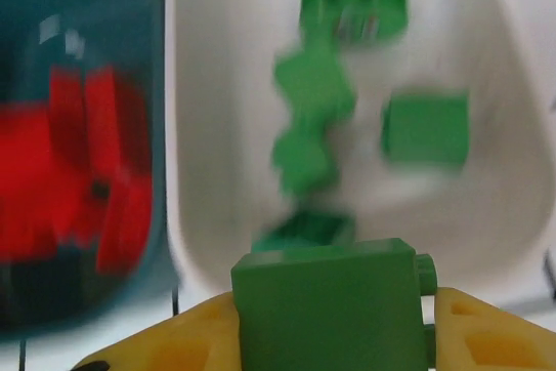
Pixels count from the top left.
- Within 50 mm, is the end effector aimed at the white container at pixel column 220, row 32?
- No.
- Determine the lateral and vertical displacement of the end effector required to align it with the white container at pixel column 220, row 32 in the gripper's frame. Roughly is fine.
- Left by 7 cm and up by 4 cm.
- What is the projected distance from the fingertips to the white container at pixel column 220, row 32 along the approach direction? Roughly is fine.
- 20 cm.
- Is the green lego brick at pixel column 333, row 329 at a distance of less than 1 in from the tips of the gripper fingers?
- Yes.
